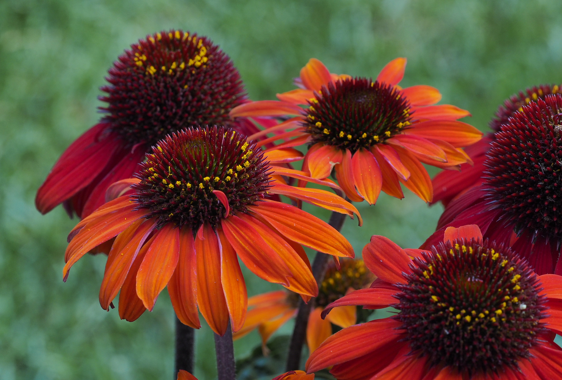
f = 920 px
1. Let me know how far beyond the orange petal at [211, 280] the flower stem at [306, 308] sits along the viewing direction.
roughly 5.7 cm
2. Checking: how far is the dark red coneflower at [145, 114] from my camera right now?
roughly 29.5 cm
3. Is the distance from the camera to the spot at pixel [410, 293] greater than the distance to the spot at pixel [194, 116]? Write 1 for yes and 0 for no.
0
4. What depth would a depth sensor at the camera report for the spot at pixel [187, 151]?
roughly 24.6 cm
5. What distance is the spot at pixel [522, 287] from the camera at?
roughly 22.3 cm
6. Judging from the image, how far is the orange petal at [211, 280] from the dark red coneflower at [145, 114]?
roughly 8.7 cm
